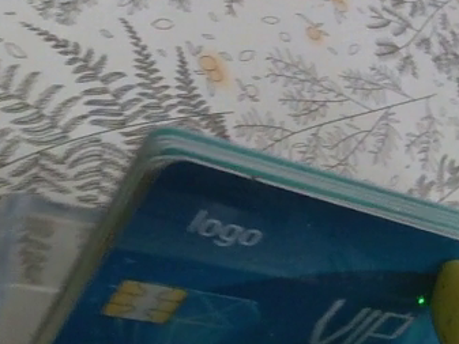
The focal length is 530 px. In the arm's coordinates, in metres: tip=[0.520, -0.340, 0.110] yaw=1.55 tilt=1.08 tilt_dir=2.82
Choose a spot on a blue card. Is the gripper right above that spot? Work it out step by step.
Blue card: at (240, 283)
Where the gripper would land: (168, 293)
Error right in the image ≈ 0.004 m
Error up in the image ≈ -0.002 m
Image right, in the arm's axes = (cos(yaw), sin(yaw)) = (cos(1.55), sin(1.55)) = (0.021, 1.000)
Image up, in the arm's axes = (-sin(yaw), cos(yaw)) = (-1.000, 0.021)
Move = error right × image right + error up × image up = 0.004 × (0.021, 1.000) + (-0.002) × (-1.000, 0.021) = (0.002, 0.004) m
Target = tip + move = (0.520, -0.340) + (0.002, 0.004) = (0.522, -0.336) m
Distance to move = √(0.002² + 0.004²) = 0.004 m
Lined up (within 0.02 m)? 0.004 < 0.02, so yes
